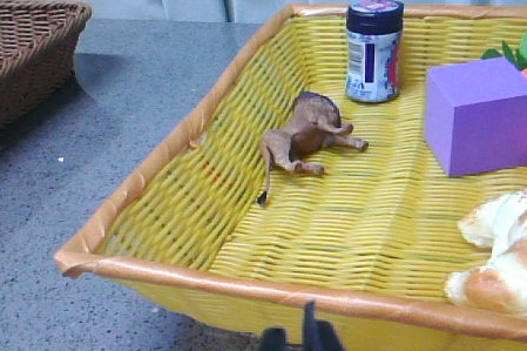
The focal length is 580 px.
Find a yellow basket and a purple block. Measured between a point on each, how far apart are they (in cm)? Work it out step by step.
Yellow basket: at (360, 240), depth ≈ 36.6 cm
Purple block: at (481, 102), depth ≈ 38.4 cm
Gap across the image ≈ 12.2 cm
Depth gap = 38.4 − 36.6 = 1.8 cm
Total distance = √(gap across the image² + depth gap²) = √(12.2² + 1.8²) = 12.3 cm
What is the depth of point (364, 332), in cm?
26.1
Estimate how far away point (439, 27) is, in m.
0.520
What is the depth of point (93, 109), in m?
0.563
